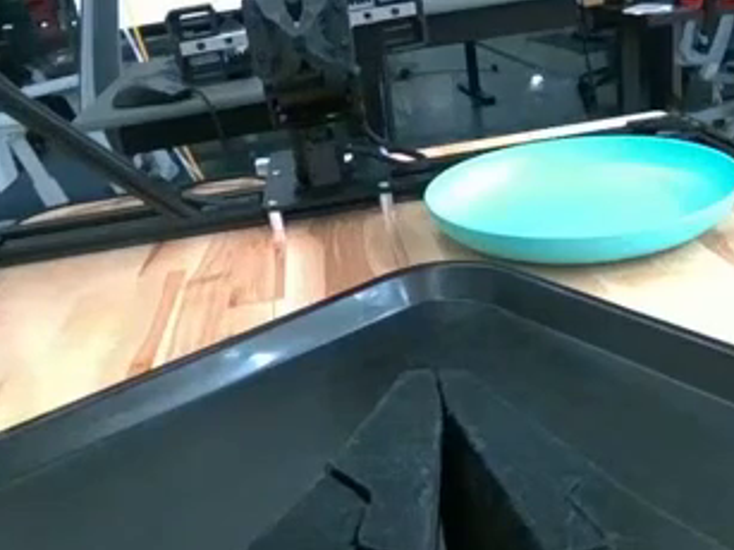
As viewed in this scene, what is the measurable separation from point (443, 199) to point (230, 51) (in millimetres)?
729

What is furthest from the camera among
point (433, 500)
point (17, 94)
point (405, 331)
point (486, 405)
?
point (17, 94)

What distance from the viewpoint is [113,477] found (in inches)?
16.11

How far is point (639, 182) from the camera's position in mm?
680

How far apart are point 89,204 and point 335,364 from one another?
51.1 cm

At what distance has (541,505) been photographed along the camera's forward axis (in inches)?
2.66

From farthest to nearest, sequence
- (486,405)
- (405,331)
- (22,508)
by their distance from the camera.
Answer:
(405,331) > (22,508) > (486,405)

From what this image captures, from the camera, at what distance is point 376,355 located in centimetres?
49.3

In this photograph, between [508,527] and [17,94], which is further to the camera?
[17,94]

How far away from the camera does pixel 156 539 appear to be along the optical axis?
36.0 centimetres

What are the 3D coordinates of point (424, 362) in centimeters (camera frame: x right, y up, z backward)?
(3.5, -5.3, -47.6)

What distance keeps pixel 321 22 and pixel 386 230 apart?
19.4 centimetres

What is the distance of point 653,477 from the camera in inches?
13.85

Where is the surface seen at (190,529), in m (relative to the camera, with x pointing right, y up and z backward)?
(-0.083, -0.119, -0.363)

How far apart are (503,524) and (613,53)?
301.9 cm

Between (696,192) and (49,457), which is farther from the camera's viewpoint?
(696,192)

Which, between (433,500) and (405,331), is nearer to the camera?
(433,500)

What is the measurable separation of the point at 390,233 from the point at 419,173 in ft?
0.412

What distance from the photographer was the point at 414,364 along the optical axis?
0.474 m

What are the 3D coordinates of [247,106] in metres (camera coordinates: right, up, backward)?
(-0.173, 0.245, -1.127)

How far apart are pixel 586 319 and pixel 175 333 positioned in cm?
29.0

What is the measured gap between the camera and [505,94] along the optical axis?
385.3 cm

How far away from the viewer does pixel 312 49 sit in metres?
0.700
